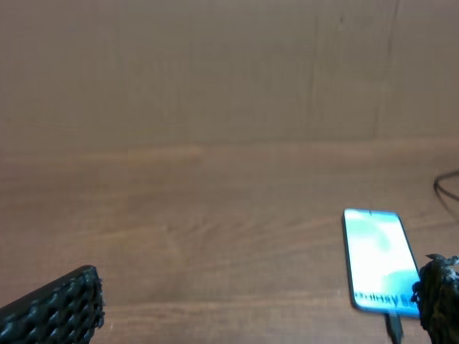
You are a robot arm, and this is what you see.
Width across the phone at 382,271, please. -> Approx. 7.7 centimeters
